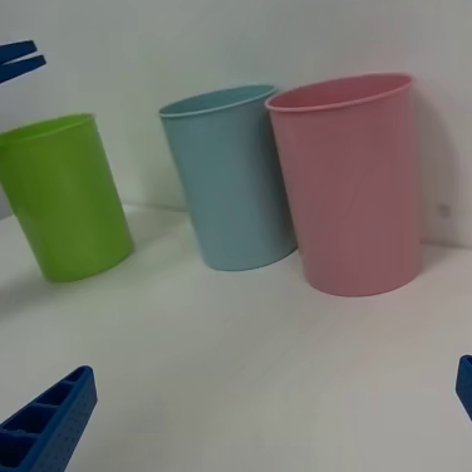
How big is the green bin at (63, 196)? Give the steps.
Physical size ≈ 25.6 cm
Edges: (35, 124), (87, 277)
Size in the image = √((87 - 35)² + (277 - 124)²) = 162 px
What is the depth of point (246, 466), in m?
0.385
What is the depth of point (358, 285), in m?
0.543
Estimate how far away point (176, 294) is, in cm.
64.0
